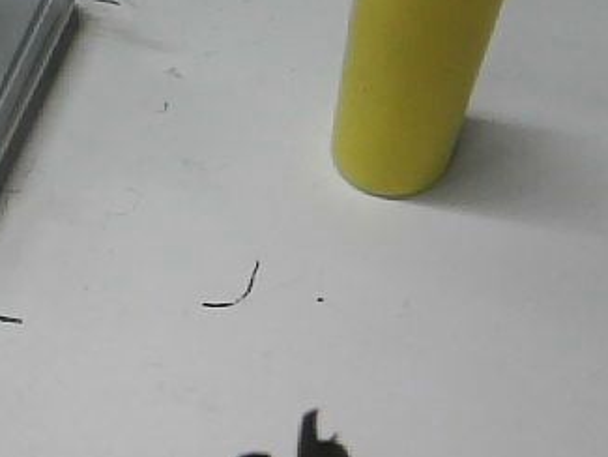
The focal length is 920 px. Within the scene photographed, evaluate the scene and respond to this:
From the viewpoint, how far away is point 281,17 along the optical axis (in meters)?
0.54

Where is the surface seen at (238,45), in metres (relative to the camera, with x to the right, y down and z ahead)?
(-0.037, -0.104, 0.529)

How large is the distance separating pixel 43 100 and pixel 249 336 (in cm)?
17.8

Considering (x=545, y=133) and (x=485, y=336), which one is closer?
(x=485, y=336)

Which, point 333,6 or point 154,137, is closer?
point 154,137

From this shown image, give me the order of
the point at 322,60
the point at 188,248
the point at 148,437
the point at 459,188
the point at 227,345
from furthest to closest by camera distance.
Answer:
the point at 322,60
the point at 459,188
the point at 188,248
the point at 227,345
the point at 148,437

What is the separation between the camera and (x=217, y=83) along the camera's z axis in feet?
1.68

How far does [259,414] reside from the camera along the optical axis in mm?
407

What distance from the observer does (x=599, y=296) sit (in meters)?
0.45

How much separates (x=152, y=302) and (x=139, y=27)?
0.590ft

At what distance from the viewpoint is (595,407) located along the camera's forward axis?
42.0 centimetres

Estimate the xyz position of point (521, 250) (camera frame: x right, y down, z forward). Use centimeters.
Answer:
(10.9, 1.1, 46.5)

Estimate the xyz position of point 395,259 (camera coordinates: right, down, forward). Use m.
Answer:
(0.045, 0.015, 0.457)

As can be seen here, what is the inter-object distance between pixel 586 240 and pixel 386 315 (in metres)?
0.11

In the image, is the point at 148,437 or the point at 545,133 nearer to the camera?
the point at 148,437

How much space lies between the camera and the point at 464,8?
364 millimetres

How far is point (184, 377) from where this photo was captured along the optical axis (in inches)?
16.30

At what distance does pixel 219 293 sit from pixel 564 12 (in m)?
0.28

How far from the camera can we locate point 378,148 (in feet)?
1.47

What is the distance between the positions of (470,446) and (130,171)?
217 mm

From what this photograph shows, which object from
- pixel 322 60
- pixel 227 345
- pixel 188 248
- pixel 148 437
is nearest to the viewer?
pixel 148 437

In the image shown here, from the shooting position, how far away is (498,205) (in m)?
0.48

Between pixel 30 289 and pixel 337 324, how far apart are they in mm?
146
